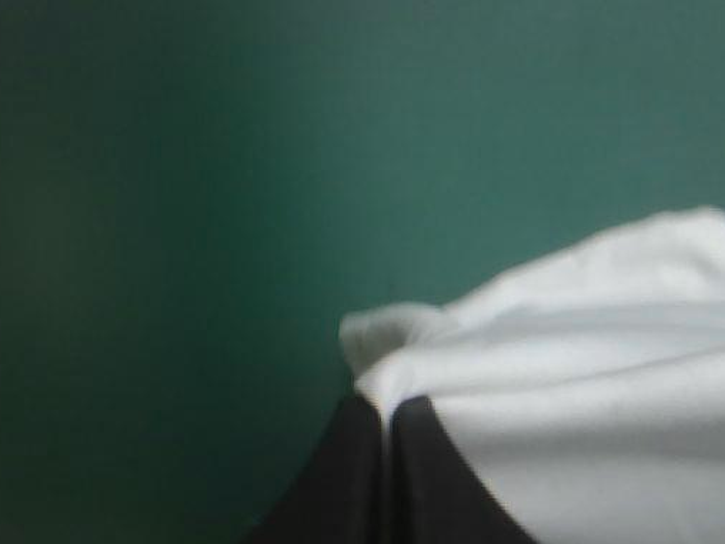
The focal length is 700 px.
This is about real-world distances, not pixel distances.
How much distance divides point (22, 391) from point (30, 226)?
3.84 inches

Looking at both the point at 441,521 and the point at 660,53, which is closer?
the point at 441,521

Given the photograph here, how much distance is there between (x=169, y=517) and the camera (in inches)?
14.28

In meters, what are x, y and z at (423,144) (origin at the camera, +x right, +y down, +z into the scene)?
(0.037, -0.078, 0.429)

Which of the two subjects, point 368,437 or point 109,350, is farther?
point 109,350

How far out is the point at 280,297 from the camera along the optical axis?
0.401 m

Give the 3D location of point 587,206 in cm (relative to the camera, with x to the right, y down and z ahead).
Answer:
(13.3, -3.9, 41.3)

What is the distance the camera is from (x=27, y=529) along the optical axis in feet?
1.192

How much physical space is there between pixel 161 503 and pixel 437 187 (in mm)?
228

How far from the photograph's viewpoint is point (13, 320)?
0.402m

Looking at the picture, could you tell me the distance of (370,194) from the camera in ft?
1.375

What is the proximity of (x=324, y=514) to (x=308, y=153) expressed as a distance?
363 millimetres

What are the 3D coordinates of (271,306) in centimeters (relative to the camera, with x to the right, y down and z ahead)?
(-5.1, 1.9, 39.9)

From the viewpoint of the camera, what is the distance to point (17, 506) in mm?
367

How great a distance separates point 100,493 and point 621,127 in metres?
0.360

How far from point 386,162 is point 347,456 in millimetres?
343

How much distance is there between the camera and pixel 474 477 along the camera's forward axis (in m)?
0.090

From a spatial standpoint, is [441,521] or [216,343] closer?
[441,521]

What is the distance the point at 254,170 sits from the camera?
425 mm

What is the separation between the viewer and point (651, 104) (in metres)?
0.434

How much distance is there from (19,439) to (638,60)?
0.423m
